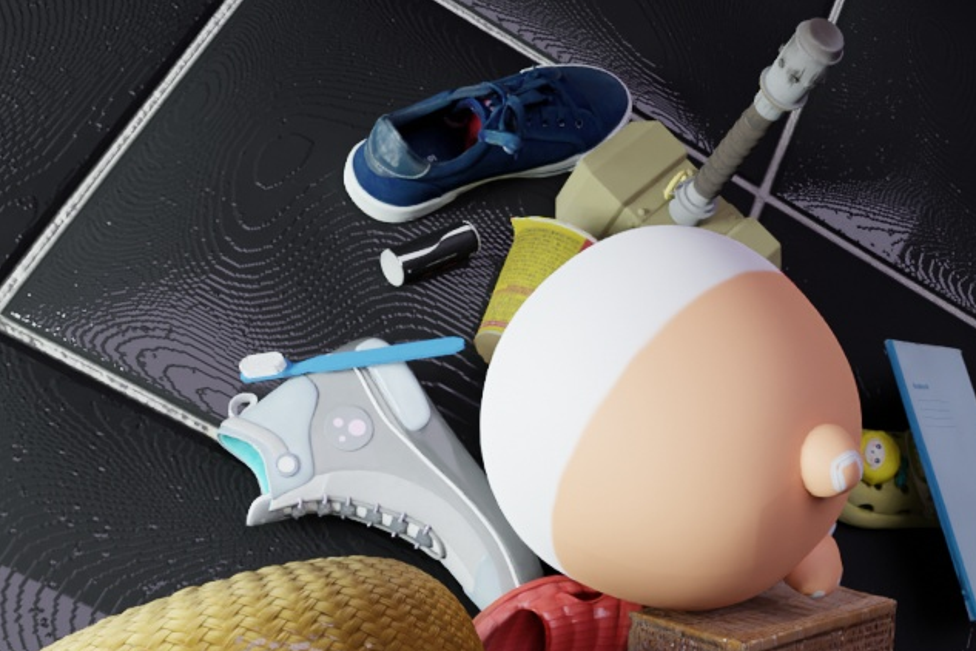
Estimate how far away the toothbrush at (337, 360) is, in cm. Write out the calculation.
Opposite edges: (238, 370), (465, 342)
True span parallel to the image plane ≈ 16.6 cm
Span in the image = sqrt((465 - 238)^2 + (370 - 342)^2) = 229 px
Focal length ≈ 1410 px
Distance = focal length * true span / span in the image = 1410 * 16.6 / 229 = 102.2 cm
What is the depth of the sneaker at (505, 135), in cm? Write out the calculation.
Opposite edges: (343, 182), (630, 93)
True span parallel to the image plane ≈ 25.9 cm
Span in the image = sqrt((630 - 343)^2 + (182 - 93)^2) = 300 px
Distance = focal length * true span / span in the image = 1410 * 25.9 / 300 = 121.7 cm
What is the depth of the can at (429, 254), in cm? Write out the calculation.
Opposite edges: (381, 272), (479, 238)
True span parallel to the image plane ≈ 8.7 cm
Span in the image = sqrt((479 - 381)^2 + (272 - 238)^2) = 104 px
Distance = focal length * true span / span in the image = 1410 * 8.7 / 104 = 118.0 cm
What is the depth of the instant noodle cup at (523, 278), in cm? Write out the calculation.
Opposite edges: (586, 231), (478, 354)
True span parallel to the image plane ≈ 13.6 cm
Span in the image = sqrt((586 - 478)^2 + (354 - 231)^2) = 164 px
Distance = focal length * true span / span in the image = 1410 * 13.6 / 164 = 116.9 cm
